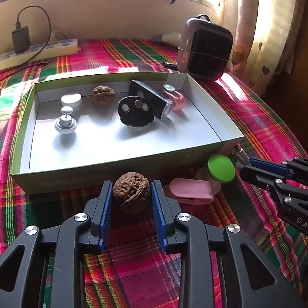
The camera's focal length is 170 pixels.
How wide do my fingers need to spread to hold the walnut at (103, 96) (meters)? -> approximately 0.031 m
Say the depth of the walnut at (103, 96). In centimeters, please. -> approximately 20.4 cm
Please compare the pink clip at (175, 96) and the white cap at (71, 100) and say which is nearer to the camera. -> the white cap
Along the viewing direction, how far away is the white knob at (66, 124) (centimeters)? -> approximately 17.2 cm
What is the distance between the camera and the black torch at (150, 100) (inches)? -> approximately 8.4 in
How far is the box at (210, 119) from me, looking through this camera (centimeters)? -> approximately 22.3 cm
